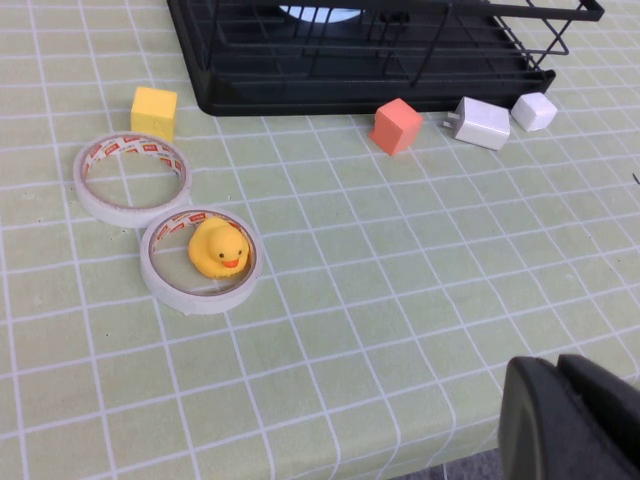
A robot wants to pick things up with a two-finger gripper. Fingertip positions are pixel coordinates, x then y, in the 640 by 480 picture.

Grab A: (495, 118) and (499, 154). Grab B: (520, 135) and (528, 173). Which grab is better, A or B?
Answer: A

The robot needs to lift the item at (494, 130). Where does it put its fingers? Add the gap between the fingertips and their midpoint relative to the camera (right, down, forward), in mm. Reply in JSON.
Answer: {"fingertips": [[436, 119], [508, 151]], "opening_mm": 86, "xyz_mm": [170, -123, 662]}

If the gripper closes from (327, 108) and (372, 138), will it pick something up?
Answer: No

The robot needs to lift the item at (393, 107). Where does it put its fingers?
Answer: [[364, 117], [418, 152]]

